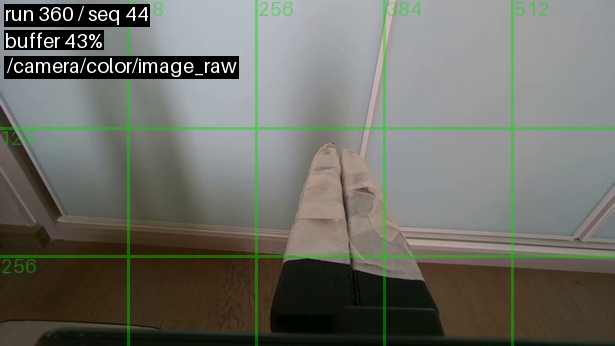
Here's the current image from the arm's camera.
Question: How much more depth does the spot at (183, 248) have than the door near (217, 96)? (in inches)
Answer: About 10.2 inches.

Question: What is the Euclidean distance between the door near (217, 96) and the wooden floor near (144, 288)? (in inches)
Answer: About 21.1 inches.

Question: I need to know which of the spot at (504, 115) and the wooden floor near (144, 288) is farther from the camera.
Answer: The wooden floor near (144, 288).

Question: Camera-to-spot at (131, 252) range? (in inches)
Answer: About 34.6 inches.

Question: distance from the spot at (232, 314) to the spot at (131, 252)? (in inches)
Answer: About 14.2 inches.

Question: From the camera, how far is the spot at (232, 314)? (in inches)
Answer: About 30.1 inches.

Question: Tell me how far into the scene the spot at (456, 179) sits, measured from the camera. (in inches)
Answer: About 29.5 inches.

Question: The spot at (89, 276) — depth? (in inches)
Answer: About 31.9 inches.

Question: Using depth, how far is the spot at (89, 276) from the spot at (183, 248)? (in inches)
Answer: About 9.3 inches.

